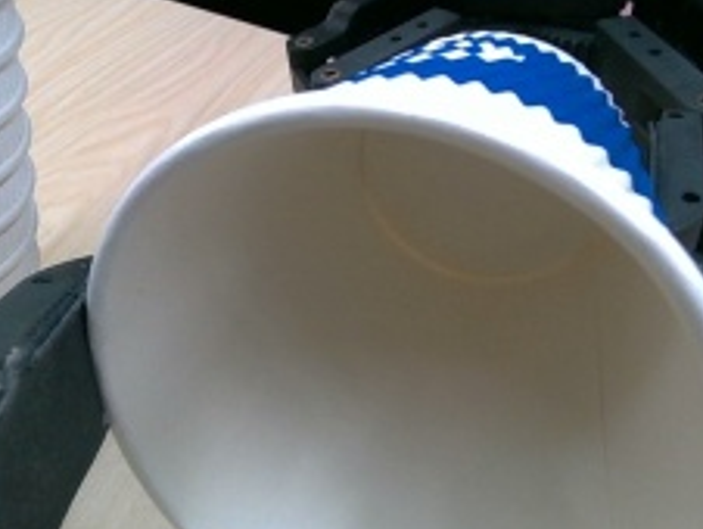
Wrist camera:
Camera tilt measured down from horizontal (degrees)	37
